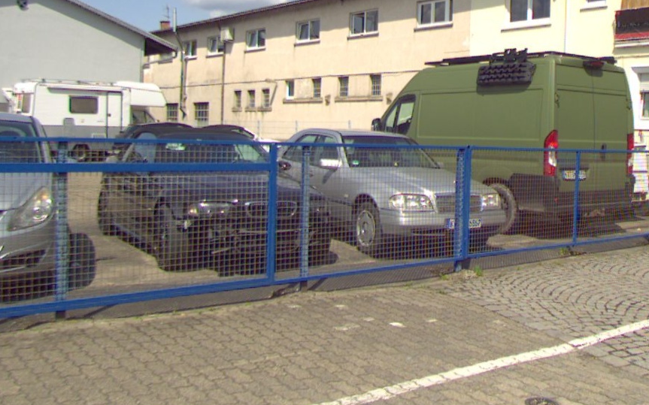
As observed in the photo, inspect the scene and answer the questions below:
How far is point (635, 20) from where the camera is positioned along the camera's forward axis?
20.5 meters

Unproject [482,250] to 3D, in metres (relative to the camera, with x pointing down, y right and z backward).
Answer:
(0.56, 1.92, -8.99)

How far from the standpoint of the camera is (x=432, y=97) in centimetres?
1186

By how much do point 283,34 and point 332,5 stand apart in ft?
12.9

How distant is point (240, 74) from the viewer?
39232 mm

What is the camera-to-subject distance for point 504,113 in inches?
415

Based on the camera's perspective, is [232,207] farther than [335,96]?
No

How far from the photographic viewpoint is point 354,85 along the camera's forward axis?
1239 inches

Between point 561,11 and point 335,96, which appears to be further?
point 335,96

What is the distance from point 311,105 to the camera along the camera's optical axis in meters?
34.1

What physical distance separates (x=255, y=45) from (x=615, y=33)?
20964mm

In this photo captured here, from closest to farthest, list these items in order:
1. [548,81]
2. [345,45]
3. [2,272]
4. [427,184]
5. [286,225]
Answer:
1. [2,272]
2. [286,225]
3. [427,184]
4. [548,81]
5. [345,45]

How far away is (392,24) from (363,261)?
22.8m

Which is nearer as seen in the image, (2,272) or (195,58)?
(2,272)

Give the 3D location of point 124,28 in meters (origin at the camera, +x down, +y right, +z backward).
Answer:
(-7.71, -9.12, -34.71)

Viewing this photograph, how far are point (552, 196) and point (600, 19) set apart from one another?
1527cm

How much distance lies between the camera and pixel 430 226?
8336 mm

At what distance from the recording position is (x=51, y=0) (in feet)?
108

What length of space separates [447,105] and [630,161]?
289 centimetres

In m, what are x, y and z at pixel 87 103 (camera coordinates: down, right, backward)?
(-3.41, -8.31, -26.99)

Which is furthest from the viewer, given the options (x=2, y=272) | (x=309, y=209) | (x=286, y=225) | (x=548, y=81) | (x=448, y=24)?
(x=448, y=24)

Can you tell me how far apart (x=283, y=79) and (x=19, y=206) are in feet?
103

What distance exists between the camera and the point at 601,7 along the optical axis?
21592mm
